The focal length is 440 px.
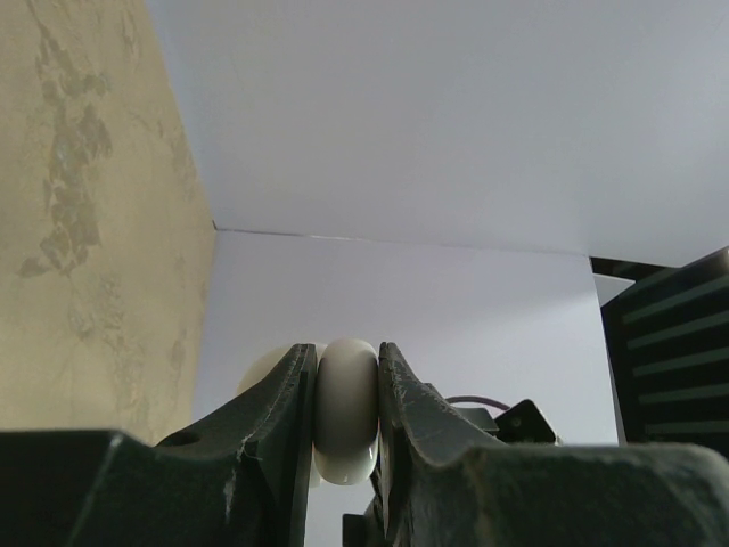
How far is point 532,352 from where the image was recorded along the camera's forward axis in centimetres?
101.4

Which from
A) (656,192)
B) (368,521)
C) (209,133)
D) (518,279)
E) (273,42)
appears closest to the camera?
(368,521)

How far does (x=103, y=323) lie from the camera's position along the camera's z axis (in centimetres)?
41.9

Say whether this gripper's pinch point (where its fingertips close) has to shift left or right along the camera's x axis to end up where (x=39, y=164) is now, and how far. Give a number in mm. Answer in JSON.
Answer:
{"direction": "left", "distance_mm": 221}

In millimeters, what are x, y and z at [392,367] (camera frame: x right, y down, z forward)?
(6, 23, 114)

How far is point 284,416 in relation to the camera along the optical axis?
0.086m

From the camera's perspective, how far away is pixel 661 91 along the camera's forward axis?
0.637 m

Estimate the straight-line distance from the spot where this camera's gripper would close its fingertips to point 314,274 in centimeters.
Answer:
85.1

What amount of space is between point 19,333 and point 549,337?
0.995 metres

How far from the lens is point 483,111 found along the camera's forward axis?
2.206 feet

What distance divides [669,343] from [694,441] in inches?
18.54

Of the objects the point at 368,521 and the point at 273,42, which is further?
the point at 273,42

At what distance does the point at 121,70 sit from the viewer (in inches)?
16.69

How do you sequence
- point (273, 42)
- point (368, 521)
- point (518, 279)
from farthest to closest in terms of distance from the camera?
point (518, 279), point (273, 42), point (368, 521)

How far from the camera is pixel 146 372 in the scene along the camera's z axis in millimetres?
551

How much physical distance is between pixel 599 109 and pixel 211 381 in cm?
82.2

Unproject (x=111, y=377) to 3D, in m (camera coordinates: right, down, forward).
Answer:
(-0.263, 0.102, 0.444)

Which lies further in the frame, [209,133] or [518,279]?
[518,279]

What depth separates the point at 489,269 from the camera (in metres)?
1.074

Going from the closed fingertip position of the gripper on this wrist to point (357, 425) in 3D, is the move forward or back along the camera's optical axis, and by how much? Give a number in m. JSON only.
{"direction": "back", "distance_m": 0.022}

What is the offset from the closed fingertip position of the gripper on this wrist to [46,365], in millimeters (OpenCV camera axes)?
(-233, 40, 177)

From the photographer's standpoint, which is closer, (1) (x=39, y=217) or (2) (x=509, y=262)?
(1) (x=39, y=217)

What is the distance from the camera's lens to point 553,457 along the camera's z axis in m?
0.033

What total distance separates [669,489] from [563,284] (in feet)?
3.785

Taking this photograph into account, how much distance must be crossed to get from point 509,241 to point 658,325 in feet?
5.716

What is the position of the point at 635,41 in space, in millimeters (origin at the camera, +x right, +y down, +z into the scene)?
(340, -302, 561)

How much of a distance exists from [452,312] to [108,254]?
0.746 m
